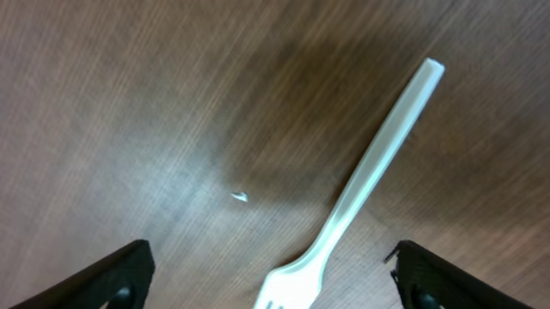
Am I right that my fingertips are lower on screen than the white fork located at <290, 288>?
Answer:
No
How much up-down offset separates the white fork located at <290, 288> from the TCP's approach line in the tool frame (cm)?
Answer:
Down by 6.0 cm
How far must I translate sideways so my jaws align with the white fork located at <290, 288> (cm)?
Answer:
Right by 0.9 cm
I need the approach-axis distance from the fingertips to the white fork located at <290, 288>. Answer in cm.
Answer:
3.4 cm
